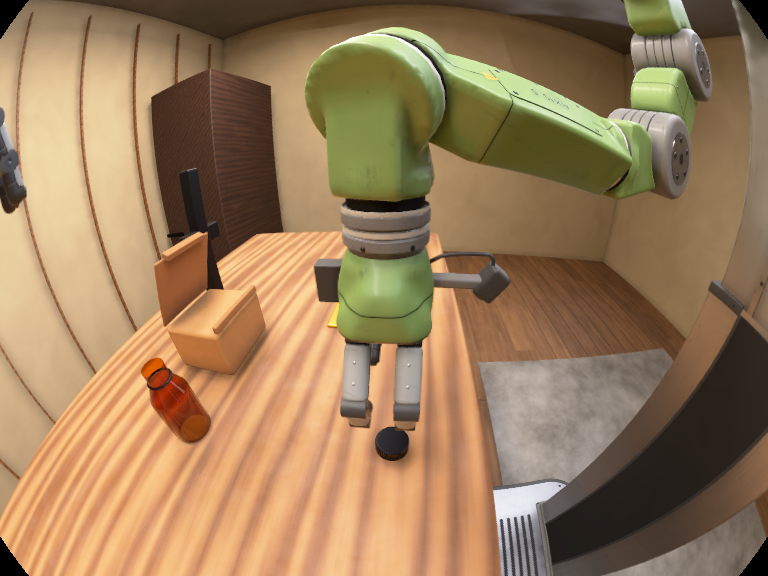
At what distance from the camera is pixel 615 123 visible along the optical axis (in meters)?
0.155

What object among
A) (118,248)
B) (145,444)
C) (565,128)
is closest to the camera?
(565,128)

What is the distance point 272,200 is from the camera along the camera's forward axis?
247.7cm

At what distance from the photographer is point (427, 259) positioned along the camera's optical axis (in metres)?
0.181

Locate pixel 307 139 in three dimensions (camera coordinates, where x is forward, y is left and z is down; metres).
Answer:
(2.466, 0.782, -1.519)

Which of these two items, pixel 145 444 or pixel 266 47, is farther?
pixel 266 47

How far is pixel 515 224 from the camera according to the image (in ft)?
8.876

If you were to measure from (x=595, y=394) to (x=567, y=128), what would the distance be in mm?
1614

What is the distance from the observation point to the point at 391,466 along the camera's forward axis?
288mm

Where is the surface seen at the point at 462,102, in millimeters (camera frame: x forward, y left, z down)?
(129, -45, -106)

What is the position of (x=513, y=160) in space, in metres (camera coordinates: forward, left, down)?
(0.158, -0.087, -0.086)

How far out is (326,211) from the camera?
283.9cm

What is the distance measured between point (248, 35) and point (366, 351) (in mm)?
3576

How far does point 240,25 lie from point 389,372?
11.338ft

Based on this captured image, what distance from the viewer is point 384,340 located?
17.3 centimetres

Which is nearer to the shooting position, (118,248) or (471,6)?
(118,248)

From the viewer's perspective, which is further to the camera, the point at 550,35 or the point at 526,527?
the point at 550,35

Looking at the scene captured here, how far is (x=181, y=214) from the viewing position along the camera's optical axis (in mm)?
1748

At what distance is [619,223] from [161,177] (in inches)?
184.09

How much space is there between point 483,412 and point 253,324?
1122 millimetres

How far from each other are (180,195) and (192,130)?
20.72 inches

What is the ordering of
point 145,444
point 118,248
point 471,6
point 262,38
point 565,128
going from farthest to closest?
point 262,38
point 471,6
point 118,248
point 145,444
point 565,128

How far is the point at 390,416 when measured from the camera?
14.03 inches
